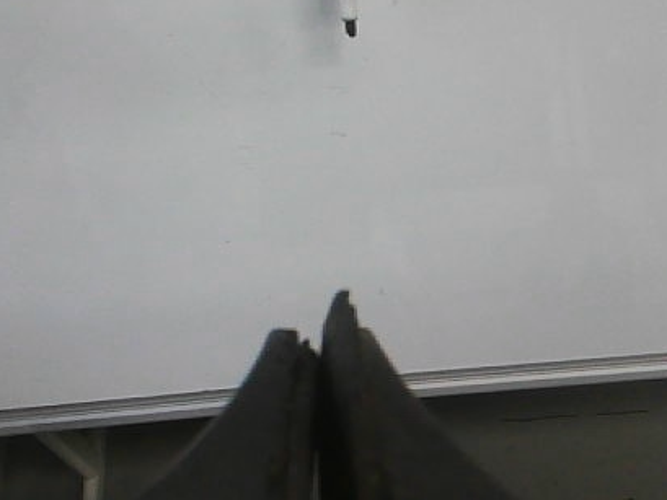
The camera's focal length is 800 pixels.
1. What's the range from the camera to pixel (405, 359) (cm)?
~46.7 centimetres
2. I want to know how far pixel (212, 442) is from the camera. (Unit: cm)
~8.8 centimetres
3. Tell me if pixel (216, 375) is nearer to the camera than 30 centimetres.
no
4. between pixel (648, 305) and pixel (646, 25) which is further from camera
pixel (648, 305)
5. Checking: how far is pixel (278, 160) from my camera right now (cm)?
~40.0 centimetres
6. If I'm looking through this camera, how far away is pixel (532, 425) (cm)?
~115.8 centimetres
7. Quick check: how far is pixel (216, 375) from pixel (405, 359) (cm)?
~11.0 centimetres
